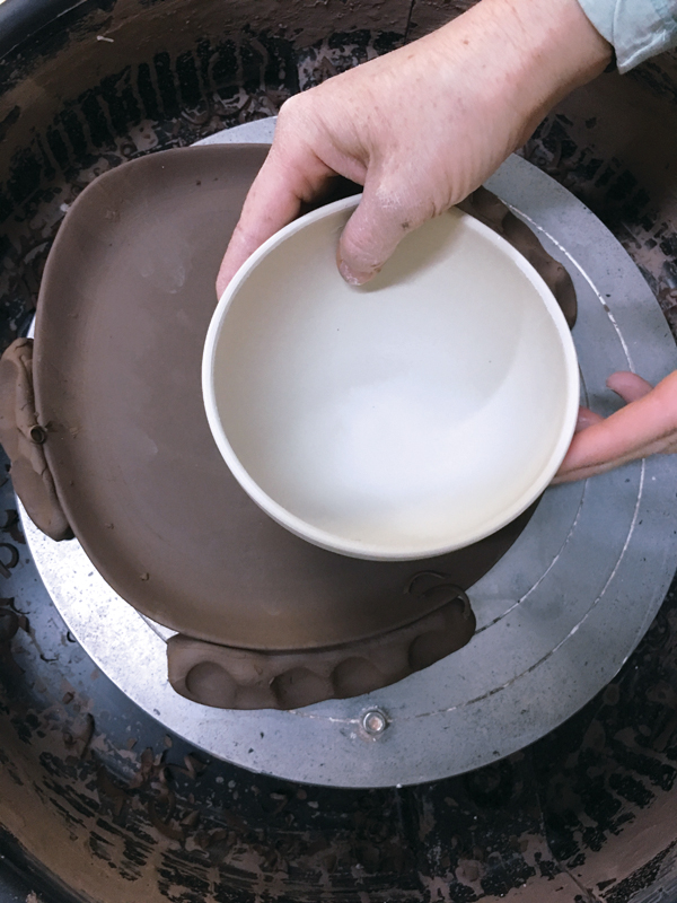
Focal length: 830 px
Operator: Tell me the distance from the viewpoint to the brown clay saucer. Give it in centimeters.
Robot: 35.0
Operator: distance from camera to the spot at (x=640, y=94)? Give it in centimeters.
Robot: 44.3
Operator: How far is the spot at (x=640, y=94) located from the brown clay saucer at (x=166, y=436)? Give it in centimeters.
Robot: 31.2
